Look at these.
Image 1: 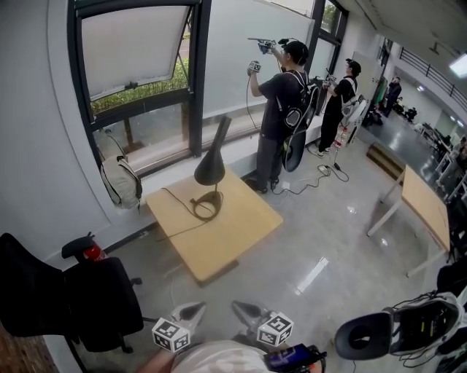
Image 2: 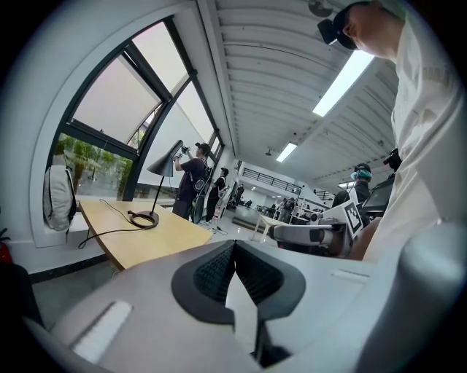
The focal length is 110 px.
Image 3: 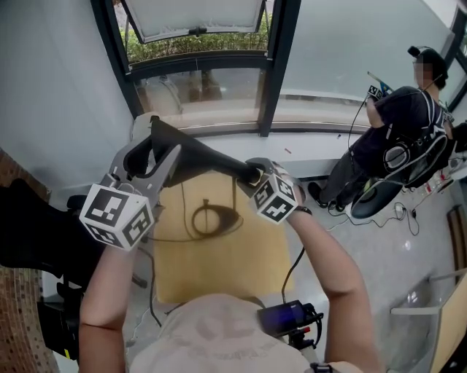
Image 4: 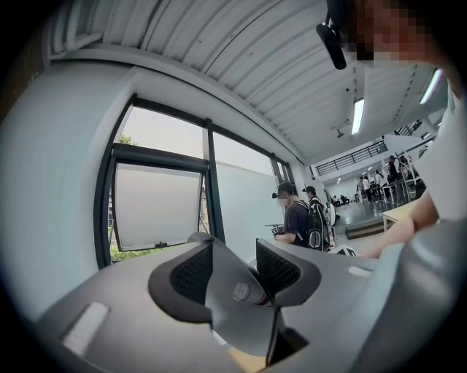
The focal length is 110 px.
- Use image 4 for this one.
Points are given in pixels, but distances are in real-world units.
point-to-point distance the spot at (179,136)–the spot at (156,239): 107 centimetres
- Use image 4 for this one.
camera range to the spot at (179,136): 108 centimetres
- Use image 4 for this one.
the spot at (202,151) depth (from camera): 123 centimetres
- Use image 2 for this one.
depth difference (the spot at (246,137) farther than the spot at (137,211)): 288 centimetres
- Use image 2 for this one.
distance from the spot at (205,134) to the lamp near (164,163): 233 centimetres
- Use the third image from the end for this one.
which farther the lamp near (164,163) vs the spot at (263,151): the spot at (263,151)
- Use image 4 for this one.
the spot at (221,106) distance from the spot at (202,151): 61 centimetres
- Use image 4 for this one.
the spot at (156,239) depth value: 84 centimetres
